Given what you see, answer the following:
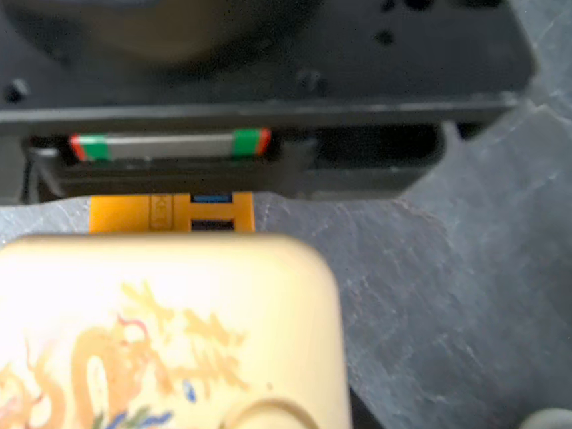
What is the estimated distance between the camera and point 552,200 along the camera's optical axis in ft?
0.678

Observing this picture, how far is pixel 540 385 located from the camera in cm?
20.4

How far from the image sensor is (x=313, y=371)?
0.071 m

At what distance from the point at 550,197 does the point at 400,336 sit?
76 millimetres

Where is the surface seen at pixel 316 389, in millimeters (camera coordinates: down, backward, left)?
(22, -71, -3)

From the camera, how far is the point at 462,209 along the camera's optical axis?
19.7cm

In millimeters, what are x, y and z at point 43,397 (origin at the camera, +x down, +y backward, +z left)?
(24, -59, 33)

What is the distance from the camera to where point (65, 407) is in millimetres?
60

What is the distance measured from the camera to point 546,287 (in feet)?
0.673

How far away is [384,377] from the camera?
0.187 metres

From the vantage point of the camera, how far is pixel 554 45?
0.685 feet

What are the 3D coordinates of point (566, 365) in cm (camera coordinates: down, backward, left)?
(4.6, -20.6, -9.2)

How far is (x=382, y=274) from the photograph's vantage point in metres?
0.188
